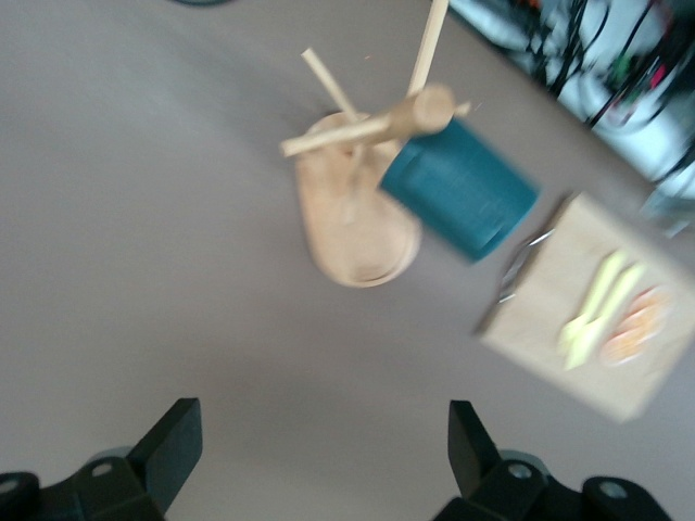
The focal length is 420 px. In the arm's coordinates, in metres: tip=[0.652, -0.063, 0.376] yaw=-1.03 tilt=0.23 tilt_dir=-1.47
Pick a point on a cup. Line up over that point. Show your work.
Cup: pixel (462, 188)
Going straight down, the gripper lands at: (278, 261)
Offset right in the image ≈ 0.111 m
Offset up in the image ≈ 0.088 m
Image right, in the arm's axes = (cos(yaw), sin(yaw)) = (cos(-1.03), sin(-1.03)) = (0.515, -0.857)
Image up, in the arm's axes = (-sin(yaw), cos(yaw)) = (0.857, 0.515)
Move = offset right × image right + offset up × image up = 0.111 × (0.515, -0.857) + 0.088 × (0.857, 0.515) = (0.133, -0.050) m
Target = tip + move = (0.652, -0.063) + (0.133, -0.050) = (0.785, -0.113) m
Distance to move = √(0.133² + (-0.050)²) = 0.142 m
Lined up already (within 0.02 m)? 0.142 ≥ 0.02, so no
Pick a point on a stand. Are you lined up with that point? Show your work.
Stand: pixel (358, 206)
Going straight down, the gripper lands at: (278, 261)
Offset right in the image ≈ 0.101 m
Offset up in the image ≈ 0.065 m
Image right, in the arm's axes = (cos(yaw), sin(yaw)) = (cos(-1.03), sin(-1.03)) = (0.515, -0.857)
Image up, in the arm's axes = (-sin(yaw), cos(yaw)) = (0.857, 0.515)
Move = offset right × image right + offset up × image up = 0.101 × (0.515, -0.857) + 0.065 × (0.857, 0.515) = (0.108, -0.053) m
Target = tip + move = (0.652, -0.063) + (0.108, -0.053) = (0.760, -0.116) m
Distance to move = √(0.108² + (-0.053)²) = 0.120 m
Lined up (within 0.02 m)? 0.120 ≥ 0.02, so no
